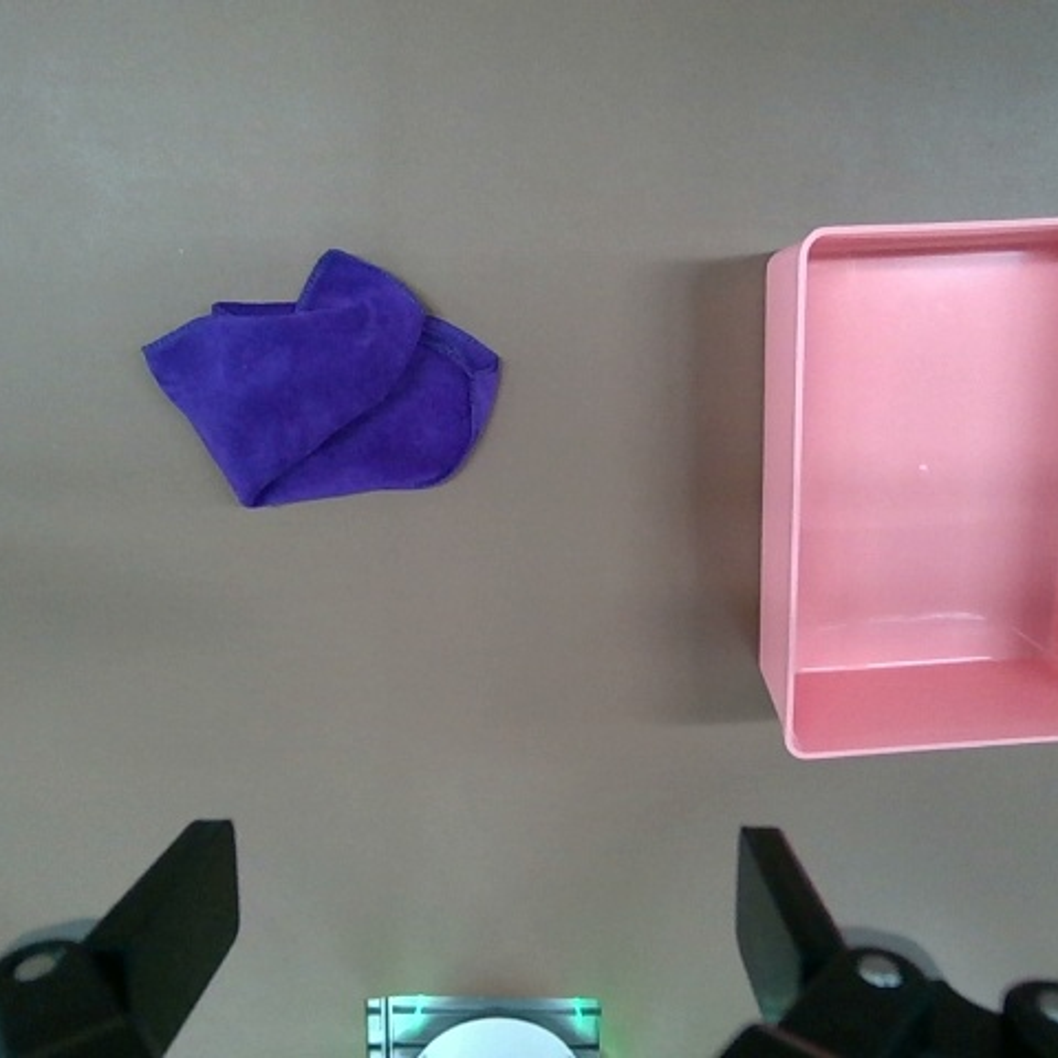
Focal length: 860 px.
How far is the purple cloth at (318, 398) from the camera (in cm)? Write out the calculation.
Real size ≈ 17.0 cm
Opposite edges: (217, 460), (445, 321)
Size in the image = √((445 - 217)² + (460 - 321)²) = 267 px
Depth = focal length · real size / size in the image = 860 · 17.0 / 267 = 54.8 cm
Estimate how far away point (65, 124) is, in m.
0.51
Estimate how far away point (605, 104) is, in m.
0.52
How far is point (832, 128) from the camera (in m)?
0.53
